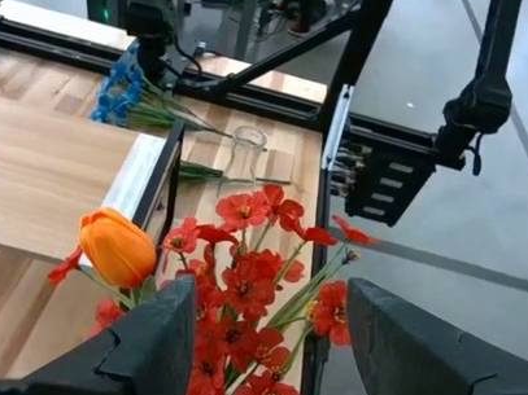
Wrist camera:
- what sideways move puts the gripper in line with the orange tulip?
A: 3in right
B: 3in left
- B: 3in left
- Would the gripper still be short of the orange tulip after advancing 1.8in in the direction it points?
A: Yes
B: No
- A: Yes
